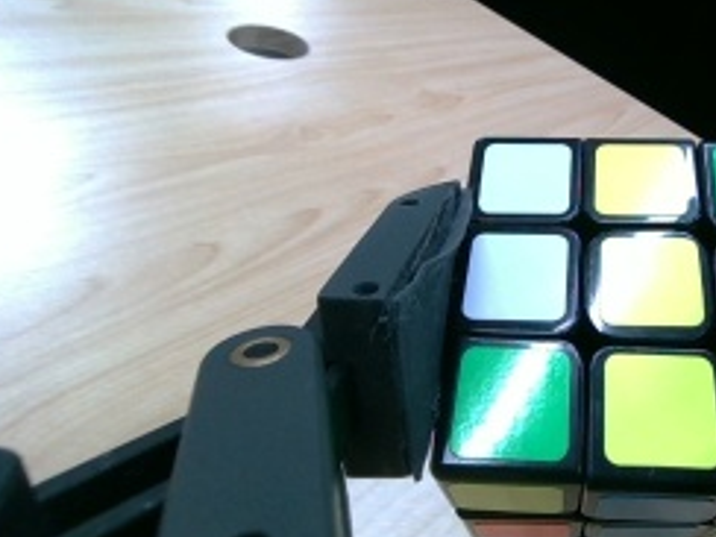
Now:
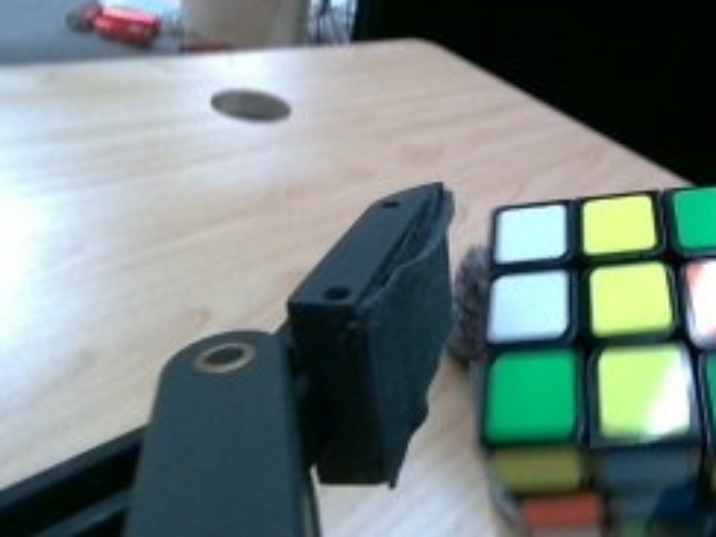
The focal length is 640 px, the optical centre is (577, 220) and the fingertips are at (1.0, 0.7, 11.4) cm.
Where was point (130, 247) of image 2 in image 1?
[141, 178]
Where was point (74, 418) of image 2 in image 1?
[81, 343]
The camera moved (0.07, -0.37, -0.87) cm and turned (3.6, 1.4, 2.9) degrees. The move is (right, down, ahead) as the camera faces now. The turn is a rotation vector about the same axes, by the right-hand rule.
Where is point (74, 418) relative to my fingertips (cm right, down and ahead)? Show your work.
In image 1: (81, 343)
Lens distortion: small, but the shift is too small to rely on once the turn is undone
Depth by eye: about 20.9 cm
Right of the camera: about -16.6 cm
Down from the camera: about 6.5 cm
From the fingertips = (right, down, depth) - fingertips = (-16.6, 6.5, 20.9) - (1.0, 0.7, 11.4) = (-17.6, 5.8, 9.5) cm
Between the fingers? no
